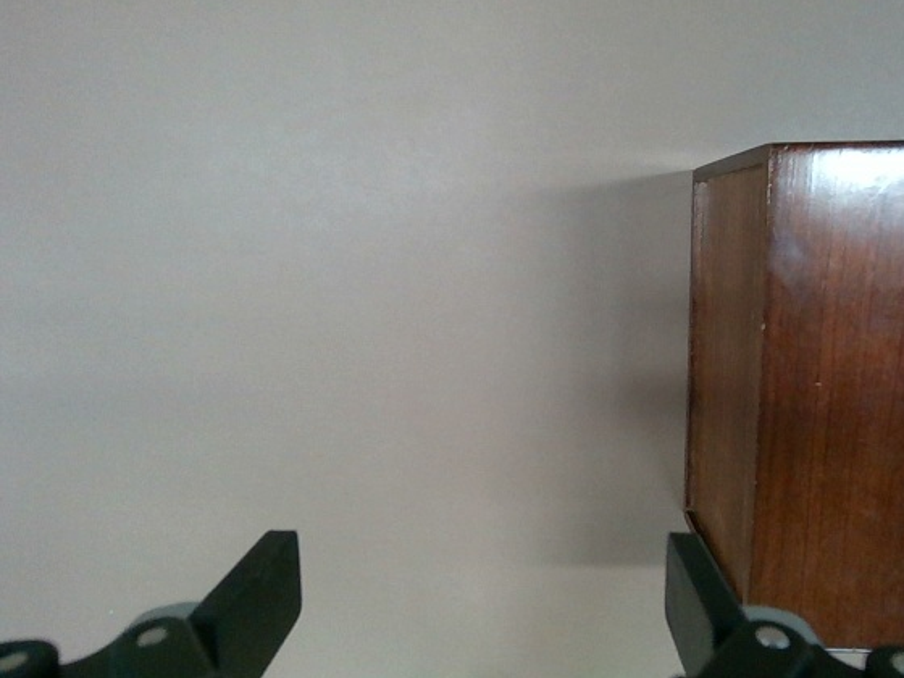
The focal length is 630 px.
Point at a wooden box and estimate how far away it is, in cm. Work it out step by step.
Location: (872, 404)
Opposite edges: (858, 144), (858, 646)
Size in pixels = 646 - 144 = 502 px
True size ≈ 33.8 cm
Depth = focal length × true size / size in pixels = 630 × 33.8 / 502 = 42.4 cm
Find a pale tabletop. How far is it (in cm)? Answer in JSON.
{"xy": [323, 259], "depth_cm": 61.9}
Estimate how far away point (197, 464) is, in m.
0.661
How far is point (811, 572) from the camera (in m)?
0.424
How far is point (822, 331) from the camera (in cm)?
39.6
